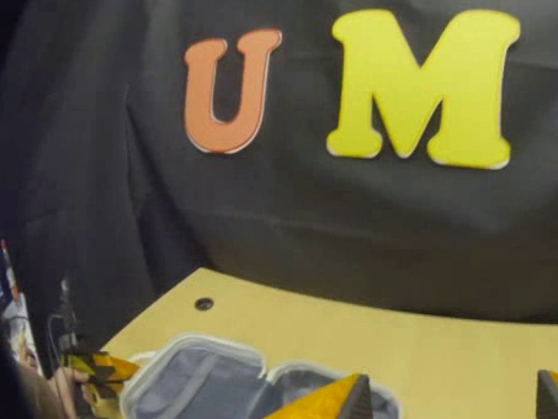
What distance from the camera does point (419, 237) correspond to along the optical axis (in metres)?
0.787

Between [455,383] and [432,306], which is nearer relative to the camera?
[455,383]

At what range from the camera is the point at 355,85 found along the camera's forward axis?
0.776 m

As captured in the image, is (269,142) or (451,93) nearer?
(451,93)

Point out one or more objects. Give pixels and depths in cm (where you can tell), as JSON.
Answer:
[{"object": "table", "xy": [499, 372], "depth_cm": 58.7}, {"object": "case", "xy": [218, 391]}]

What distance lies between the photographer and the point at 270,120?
0.916 metres

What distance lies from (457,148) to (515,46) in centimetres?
25.6

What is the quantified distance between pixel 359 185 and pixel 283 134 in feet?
0.725

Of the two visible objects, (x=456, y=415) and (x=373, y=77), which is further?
(x=373, y=77)

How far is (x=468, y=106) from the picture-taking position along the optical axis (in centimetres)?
67.9

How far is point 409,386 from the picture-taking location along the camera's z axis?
23.88 inches

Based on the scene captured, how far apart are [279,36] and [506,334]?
894 millimetres

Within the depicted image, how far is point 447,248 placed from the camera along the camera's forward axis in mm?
767

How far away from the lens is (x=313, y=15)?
80.8 centimetres

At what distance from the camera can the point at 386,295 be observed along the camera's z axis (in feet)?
2.845

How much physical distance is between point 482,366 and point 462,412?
137 millimetres

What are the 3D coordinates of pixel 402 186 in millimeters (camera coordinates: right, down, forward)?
(244, -54, 779)

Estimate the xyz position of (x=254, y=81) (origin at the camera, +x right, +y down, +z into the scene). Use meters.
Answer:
(-0.078, -0.332, 0.916)
